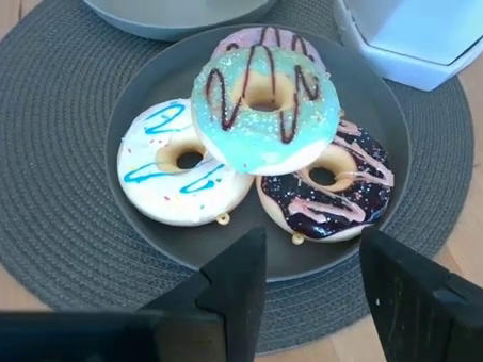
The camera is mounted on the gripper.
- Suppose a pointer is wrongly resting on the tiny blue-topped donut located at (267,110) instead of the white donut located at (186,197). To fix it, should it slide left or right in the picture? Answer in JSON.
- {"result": "left"}
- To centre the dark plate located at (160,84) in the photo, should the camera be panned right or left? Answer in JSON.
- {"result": "left"}
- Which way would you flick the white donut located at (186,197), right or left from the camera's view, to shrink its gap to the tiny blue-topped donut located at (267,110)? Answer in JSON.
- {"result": "right"}
